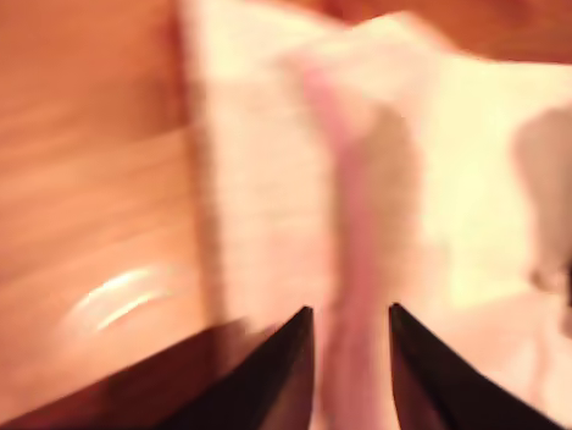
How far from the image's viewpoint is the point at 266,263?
160 millimetres

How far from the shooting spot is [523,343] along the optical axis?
0.21m

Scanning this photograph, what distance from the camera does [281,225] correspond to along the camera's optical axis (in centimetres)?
16.6

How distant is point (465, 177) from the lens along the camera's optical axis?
0.718ft

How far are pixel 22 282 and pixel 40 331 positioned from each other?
11 mm

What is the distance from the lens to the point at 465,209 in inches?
8.44

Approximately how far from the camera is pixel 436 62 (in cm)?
22.5

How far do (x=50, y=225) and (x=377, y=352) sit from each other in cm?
10.1

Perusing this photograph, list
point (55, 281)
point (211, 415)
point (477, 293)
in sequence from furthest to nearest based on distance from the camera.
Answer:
point (477, 293) → point (55, 281) → point (211, 415)

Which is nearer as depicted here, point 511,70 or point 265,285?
point 265,285

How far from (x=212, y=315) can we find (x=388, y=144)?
0.09 metres

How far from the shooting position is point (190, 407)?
88 millimetres

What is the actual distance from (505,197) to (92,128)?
16.9 cm

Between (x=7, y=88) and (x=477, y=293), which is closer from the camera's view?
(x=7, y=88)

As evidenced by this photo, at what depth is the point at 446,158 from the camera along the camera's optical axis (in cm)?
21.5

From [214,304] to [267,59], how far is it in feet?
0.26

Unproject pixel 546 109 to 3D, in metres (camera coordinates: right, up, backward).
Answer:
(0.132, 0.054, -0.270)

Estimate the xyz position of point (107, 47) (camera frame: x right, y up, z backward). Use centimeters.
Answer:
(-4.6, 4.4, -14.9)

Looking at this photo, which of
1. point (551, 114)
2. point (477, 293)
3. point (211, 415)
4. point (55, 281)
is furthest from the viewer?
point (551, 114)

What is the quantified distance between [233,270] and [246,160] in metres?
0.03

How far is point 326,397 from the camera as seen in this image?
159mm

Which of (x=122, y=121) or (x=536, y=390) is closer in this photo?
(x=122, y=121)

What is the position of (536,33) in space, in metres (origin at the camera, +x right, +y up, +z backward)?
(0.137, 0.099, -0.291)
